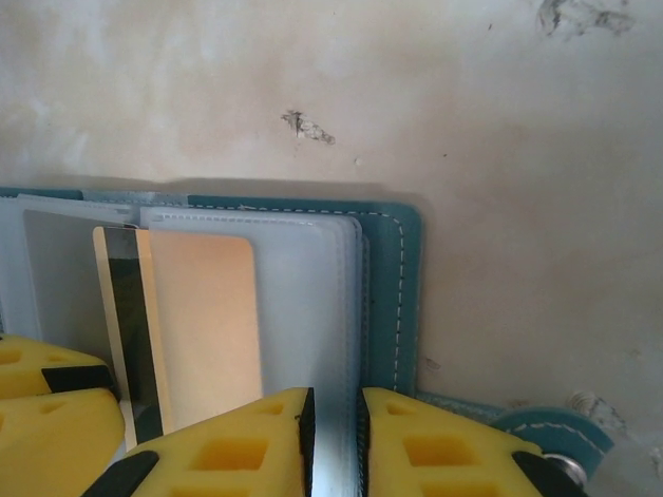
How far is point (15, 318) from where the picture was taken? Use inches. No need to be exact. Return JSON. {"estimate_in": 6}
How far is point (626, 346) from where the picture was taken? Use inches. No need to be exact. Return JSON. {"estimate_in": 3}
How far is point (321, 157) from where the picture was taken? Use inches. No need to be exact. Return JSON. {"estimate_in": 4}
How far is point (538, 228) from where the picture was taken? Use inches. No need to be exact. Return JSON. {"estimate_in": 3}
